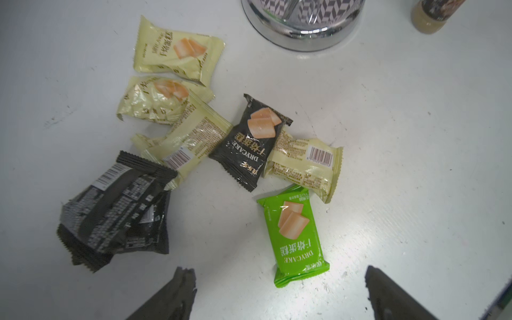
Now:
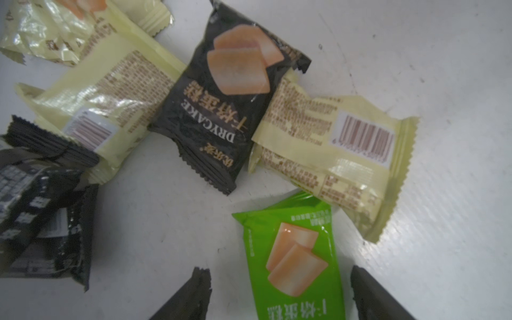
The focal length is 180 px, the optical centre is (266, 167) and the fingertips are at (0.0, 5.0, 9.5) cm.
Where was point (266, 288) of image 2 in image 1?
[278, 237]
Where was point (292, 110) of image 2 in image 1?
[287, 145]
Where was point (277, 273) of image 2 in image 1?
[283, 228]
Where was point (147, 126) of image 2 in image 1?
[208, 154]
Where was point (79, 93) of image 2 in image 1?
[179, 138]
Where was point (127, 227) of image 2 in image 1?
[186, 216]
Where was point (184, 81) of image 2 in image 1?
[234, 132]
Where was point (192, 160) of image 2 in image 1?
[233, 172]
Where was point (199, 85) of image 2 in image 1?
[242, 134]
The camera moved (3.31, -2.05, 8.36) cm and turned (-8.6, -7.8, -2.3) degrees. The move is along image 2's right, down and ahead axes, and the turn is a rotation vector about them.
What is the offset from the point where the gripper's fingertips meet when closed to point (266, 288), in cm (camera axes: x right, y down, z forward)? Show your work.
Same point in image 1: (278, 237)
Lens distortion: small
Without the rotation = (278, 237) rotated by (8.6, 7.8, 2.3) degrees = (300, 209)
Shift in y = 209 - 288 = -79 px
Pixels from centre = 209 - 167 = 42 px
Depth = (focal length · move down - pixels from centre · move ahead) / shift = (180 · (-2.05) - 42 · 8.36) / (-79) = (-369 - 351.12) / (-79) = -720.12 / (-79) = 9.1 cm
Right of the camera ≈ 0.0 cm
Down from the camera ≈ 5.7 cm
Offset = (right, down, depth) - fingertips = (0.0, 5.7, 9.1) - (0.0, 5.0, 9.5) = (0.0, 0.7, -0.4) cm
Would the fingertips close on that exact spot? yes
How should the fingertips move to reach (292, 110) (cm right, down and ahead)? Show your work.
Same point in image 1: (287, 145)
Lens distortion: small
Without the rotation = (287, 145) rotated by (8.6, 7.8, 2.3) degrees = (315, 117)
Shift in x = 315 - 292 = 23 px
Pixels from centre = 315 - 266 = 49 px
Depth = (focal length · move right - pixels from centre · move ahead) / shift = (180 · 3.31 - 49 · 8.36) / 23 = (595.8 - 409.64) / 23 = 186.16 / 23 = 8.1 cm
Right of the camera ≈ 1.2 cm
Down from the camera ≈ -2.4 cm
Offset = (right, down, depth) - fingertips = (1.2, -2.4, 8.1) - (0.0, 5.0, 9.5) = (1.2, -7.4, -1.4) cm
Would the fingertips close on that exact spot? no
